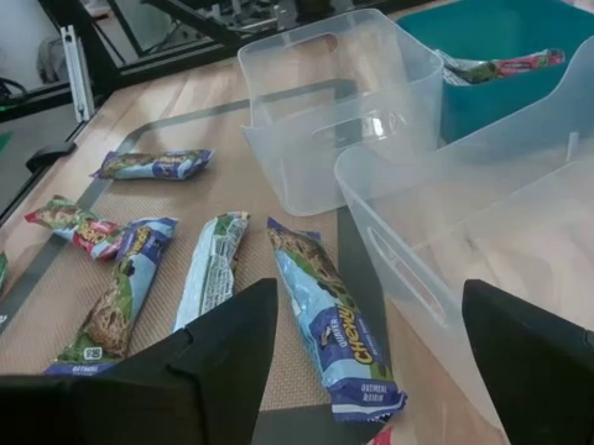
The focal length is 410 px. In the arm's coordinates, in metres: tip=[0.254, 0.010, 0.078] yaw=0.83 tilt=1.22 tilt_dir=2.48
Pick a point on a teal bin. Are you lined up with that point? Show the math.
Teal bin: at (482, 30)
Where the gripper would land, going straight down: (404, 437)
Offset right in the picture ~ 0.130 m
Offset up in the picture ~ 0.366 m
Picture right, in the arm's axes = (cos(yaw), sin(yaw)) = (cos(0.83), sin(0.83)) = (0.675, 0.738)
Picture up, in the arm's axes = (-sin(yaw), cos(yaw)) = (-0.738, 0.675)
Move = offset right * picture right + offset up * picture up = 0.130 * (0.675, 0.738) + 0.366 * (-0.738, 0.675) = (-0.182, 0.343) m
Target = tip + move = (0.254, 0.010) + (-0.182, 0.343) = (0.072, 0.353) m
Distance to move = sqrt((-0.182)**2 + 0.343**2) = 0.388 m
Lined up (within 0.02 m)? 0.388 >= 0.02, so no
